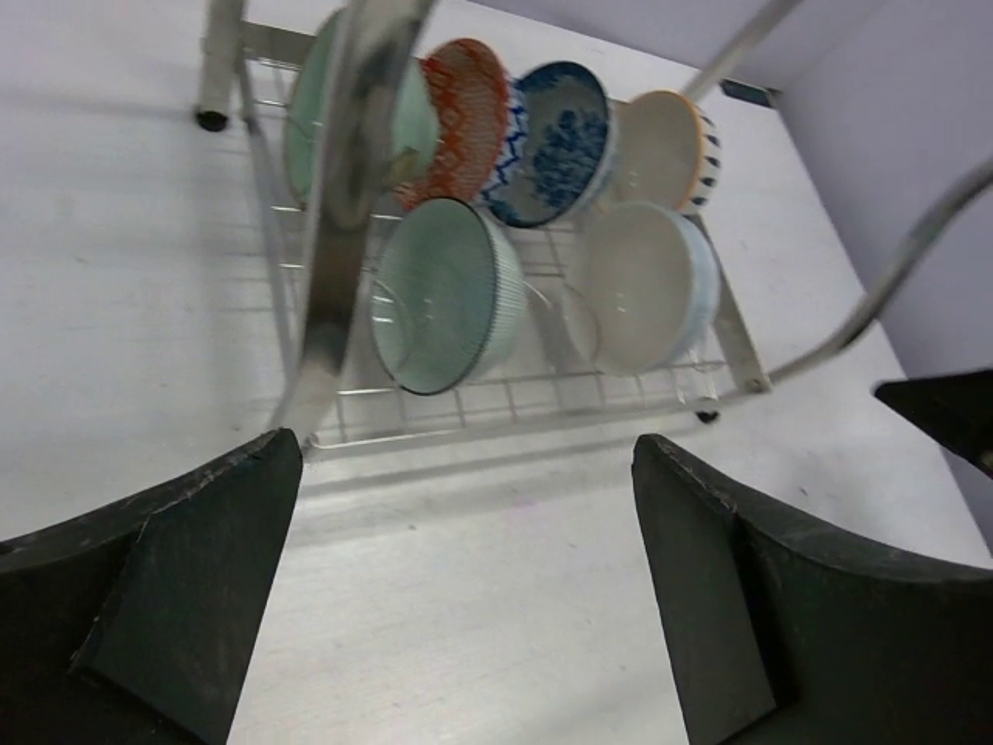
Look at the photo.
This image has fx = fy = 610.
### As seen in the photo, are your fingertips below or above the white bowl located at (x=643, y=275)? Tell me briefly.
In the photo, the fingertips are below the white bowl located at (x=643, y=275).

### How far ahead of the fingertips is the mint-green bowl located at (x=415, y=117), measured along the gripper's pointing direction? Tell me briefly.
24.4 centimetres more.

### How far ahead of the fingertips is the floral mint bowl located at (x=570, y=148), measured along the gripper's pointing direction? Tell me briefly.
34.6 centimetres more.

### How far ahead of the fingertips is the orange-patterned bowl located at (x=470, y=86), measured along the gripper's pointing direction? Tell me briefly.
30.0 centimetres more.

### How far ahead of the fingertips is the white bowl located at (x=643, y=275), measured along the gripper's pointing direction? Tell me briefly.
24.3 centimetres more.

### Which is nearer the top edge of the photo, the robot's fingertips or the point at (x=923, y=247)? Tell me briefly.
The point at (x=923, y=247) is closer to the top edge than the robot's fingertips.

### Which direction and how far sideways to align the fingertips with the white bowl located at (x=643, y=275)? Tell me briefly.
Maybe 11.4 centimetres right.

